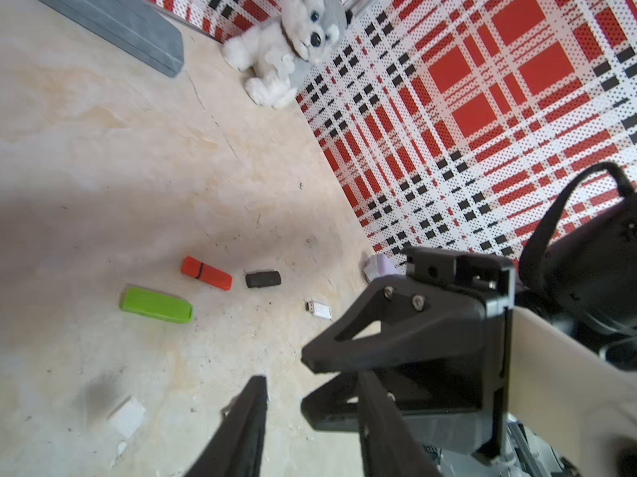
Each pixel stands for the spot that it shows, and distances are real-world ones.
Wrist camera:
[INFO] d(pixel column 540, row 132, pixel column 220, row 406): 29.8 inches
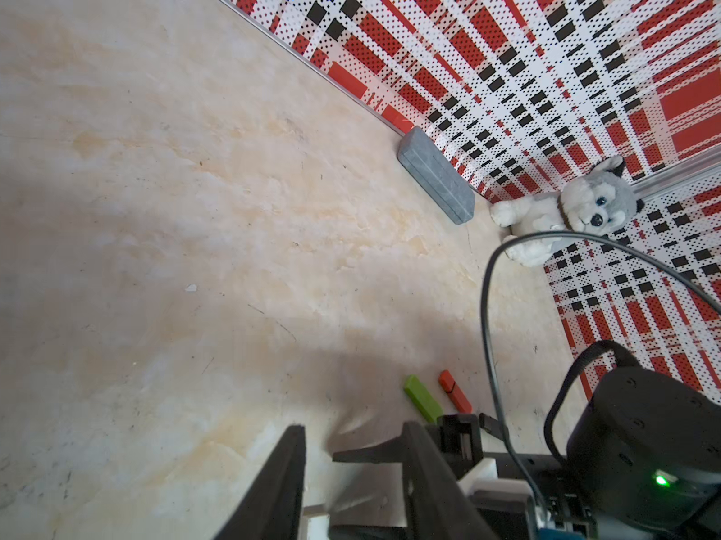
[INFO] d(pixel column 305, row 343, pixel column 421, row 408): 5.7 inches
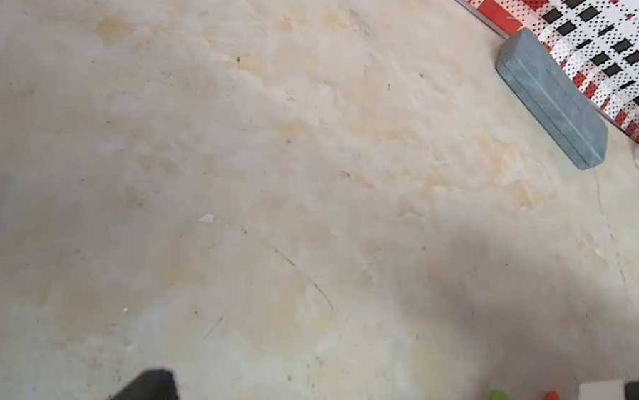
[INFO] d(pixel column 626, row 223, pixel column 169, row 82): 20.9 inches
